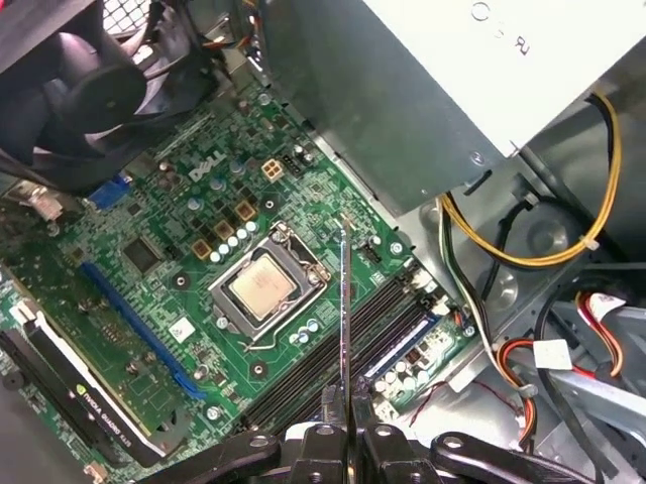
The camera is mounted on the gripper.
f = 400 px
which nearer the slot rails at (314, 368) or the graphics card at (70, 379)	graphics card
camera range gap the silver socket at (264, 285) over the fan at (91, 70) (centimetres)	10.5
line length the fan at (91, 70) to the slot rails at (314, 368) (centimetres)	19.4
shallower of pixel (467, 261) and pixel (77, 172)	pixel (77, 172)
